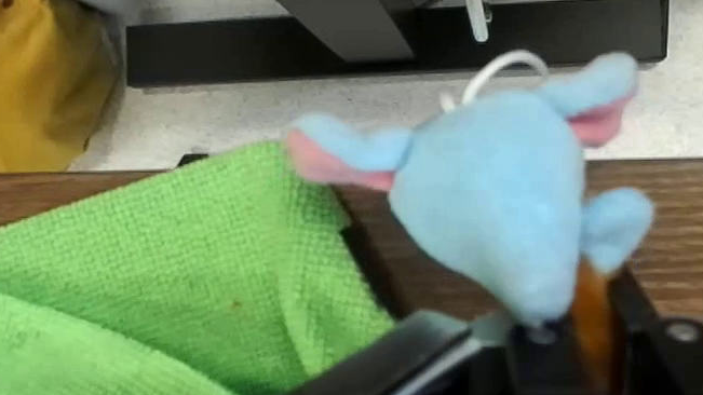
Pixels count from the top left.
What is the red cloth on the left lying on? The cloth on the left is green, not red, and it is lying on a dark brown wood-grain surface.
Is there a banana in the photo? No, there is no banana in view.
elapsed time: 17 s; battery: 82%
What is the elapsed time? 17 seconds
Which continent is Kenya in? Kenya is in Africa.
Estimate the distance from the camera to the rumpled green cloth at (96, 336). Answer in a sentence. From the viewpoint of this photo, the rumpled green cloth at (96, 336) is 206 millimeters away.
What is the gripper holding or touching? It seems to be holding a light blue plush toy with pink inside its ears.
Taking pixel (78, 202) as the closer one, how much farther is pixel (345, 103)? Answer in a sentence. Pixel (345, 103) is more remote from the camera than pixel (78, 202) by 710 millimeters.
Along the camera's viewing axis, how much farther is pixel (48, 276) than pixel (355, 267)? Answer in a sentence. The depth gap between pixel (355, 267) and the farther pixel (48, 276) is 31 millimeters.
